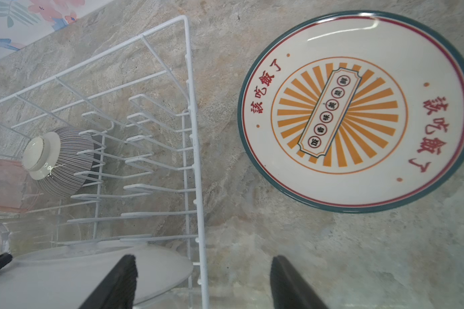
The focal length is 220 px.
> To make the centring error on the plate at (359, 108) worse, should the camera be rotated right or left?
left
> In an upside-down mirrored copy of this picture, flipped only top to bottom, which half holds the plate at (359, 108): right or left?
right
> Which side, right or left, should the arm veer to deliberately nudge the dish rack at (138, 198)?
left
